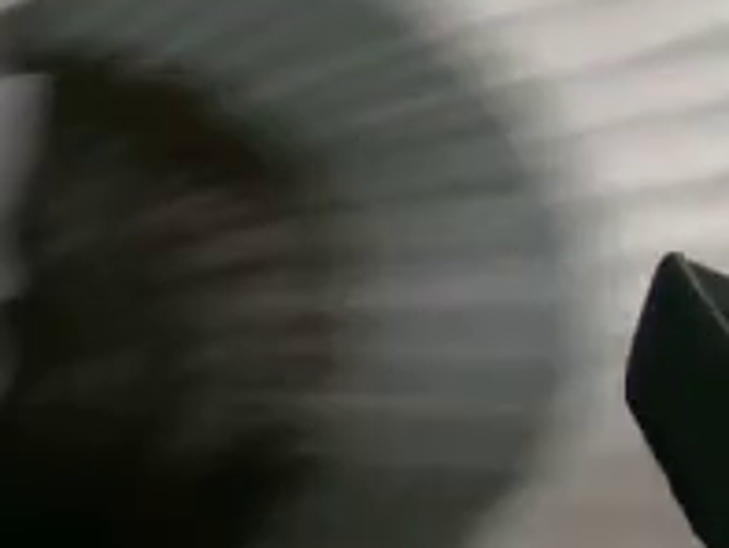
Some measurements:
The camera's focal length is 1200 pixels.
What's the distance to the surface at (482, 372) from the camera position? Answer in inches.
Roughly 26.4 inches from the viewpoint.
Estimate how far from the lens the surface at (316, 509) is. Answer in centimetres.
I'd say 67.4 centimetres.
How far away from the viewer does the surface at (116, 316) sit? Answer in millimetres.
The depth is 785 millimetres.
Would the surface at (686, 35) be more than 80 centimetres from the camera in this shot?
no
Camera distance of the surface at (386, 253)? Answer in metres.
Approximately 0.730 metres.
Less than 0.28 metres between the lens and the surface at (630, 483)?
no
